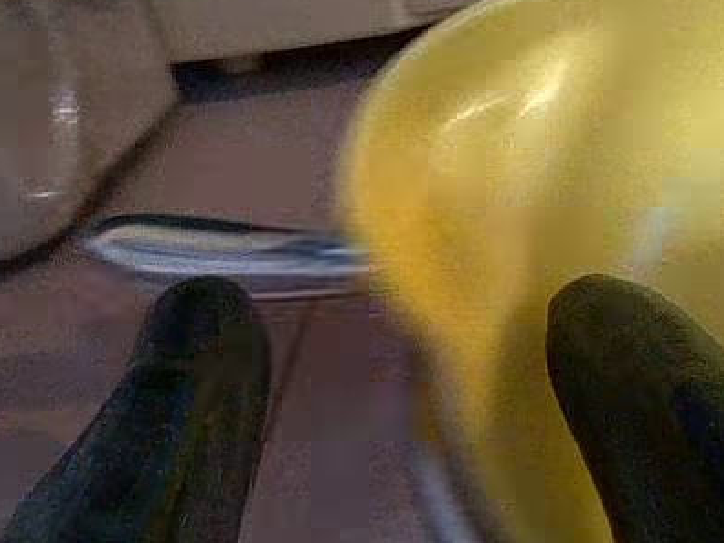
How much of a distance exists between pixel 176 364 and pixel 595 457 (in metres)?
0.048

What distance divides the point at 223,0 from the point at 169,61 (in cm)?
3.4

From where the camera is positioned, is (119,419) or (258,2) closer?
(119,419)

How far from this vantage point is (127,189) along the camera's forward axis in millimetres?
242

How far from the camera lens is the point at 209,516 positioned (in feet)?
0.227

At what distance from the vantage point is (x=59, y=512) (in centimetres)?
6.0

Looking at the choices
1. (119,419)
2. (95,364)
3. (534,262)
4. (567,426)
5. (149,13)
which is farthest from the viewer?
(149,13)

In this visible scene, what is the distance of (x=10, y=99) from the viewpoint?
0.196m

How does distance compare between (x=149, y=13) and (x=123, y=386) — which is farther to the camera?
(x=149, y=13)

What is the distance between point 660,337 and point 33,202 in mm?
178

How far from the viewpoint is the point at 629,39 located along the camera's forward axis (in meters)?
0.126

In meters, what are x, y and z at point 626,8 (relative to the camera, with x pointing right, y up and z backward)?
(0.044, 0.044, -0.124)

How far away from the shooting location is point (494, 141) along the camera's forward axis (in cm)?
12.5

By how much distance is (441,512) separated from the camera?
4.69 inches

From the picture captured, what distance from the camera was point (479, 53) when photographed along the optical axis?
12.2cm

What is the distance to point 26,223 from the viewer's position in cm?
20.6

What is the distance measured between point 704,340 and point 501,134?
57 mm

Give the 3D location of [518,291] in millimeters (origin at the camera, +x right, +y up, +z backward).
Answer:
(25, -3, -117)

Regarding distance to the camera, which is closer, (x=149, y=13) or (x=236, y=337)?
(x=236, y=337)

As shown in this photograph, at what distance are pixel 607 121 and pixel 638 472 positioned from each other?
0.074m

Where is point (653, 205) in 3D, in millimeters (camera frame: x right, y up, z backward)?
(52, 12, -131)

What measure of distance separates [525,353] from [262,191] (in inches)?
5.37

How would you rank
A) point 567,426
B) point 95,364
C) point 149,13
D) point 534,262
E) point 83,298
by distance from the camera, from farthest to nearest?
point 149,13 → point 83,298 → point 95,364 → point 534,262 → point 567,426
